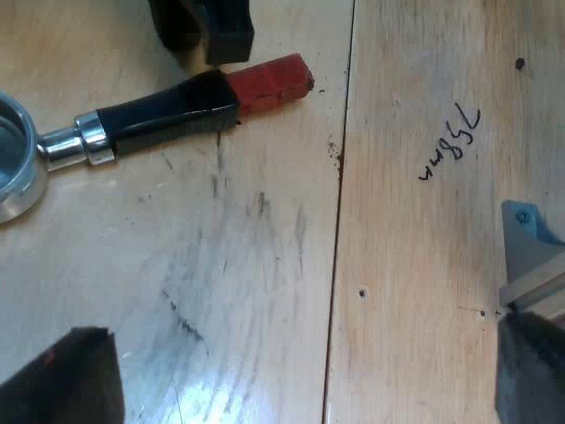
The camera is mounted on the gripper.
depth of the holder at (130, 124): 31.9cm
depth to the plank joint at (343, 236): 34.3cm
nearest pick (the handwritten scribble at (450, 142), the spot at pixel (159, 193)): the spot at pixel (159, 193)
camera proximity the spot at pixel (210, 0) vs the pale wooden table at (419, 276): the spot at pixel (210, 0)
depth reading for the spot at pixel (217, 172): 34.4cm
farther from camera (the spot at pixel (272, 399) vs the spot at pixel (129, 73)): the spot at pixel (129, 73)
